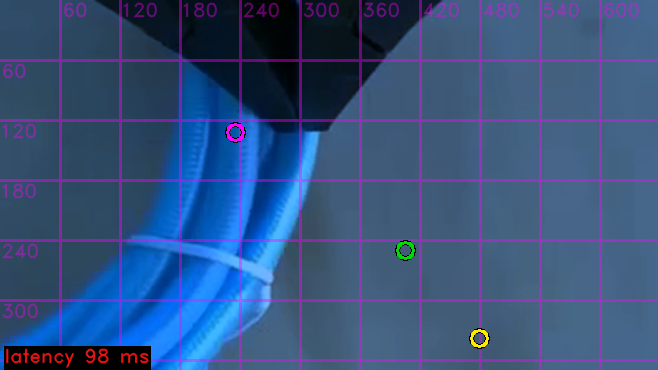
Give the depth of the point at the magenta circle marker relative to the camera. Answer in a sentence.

It's 102 millimeters away.

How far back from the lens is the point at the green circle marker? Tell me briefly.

Looks like 118 millimeters.

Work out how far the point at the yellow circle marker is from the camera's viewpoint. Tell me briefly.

117 millimeters or so.

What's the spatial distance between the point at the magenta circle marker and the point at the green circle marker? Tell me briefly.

Estimated: 40 millimeters.

